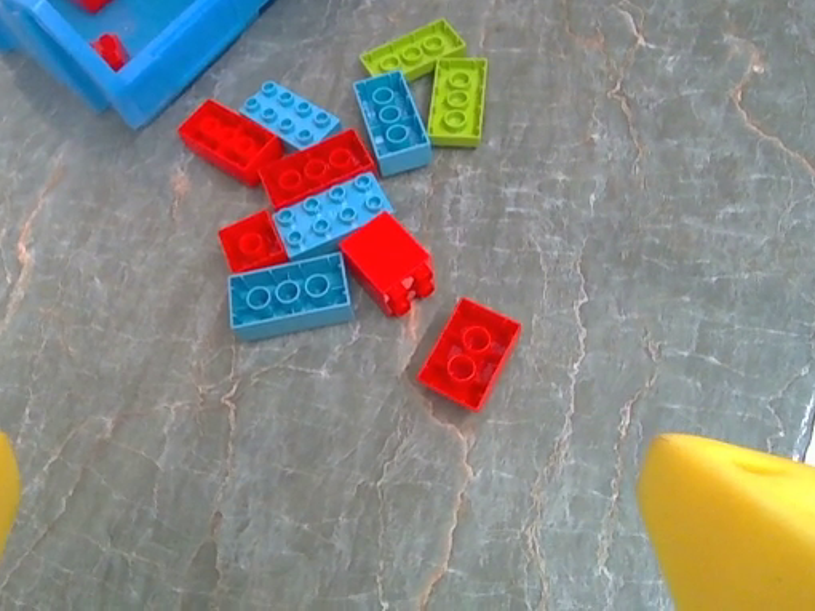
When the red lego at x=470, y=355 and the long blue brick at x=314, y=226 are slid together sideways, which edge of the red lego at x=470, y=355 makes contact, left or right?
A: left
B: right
A: left

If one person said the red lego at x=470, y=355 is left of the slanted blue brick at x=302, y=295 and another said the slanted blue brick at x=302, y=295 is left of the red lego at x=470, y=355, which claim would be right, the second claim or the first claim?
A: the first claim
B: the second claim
B: the second claim

